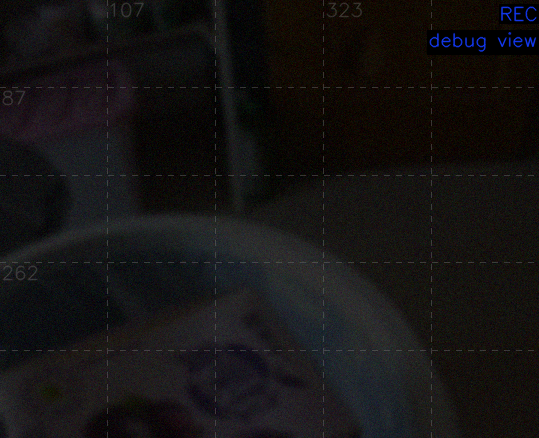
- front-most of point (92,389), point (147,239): point (92,389)
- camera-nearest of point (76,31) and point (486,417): point (486,417)
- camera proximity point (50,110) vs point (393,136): point (50,110)
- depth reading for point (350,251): 104.1 centimetres
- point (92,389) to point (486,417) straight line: 77.1 centimetres
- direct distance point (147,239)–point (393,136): 110.4 centimetres
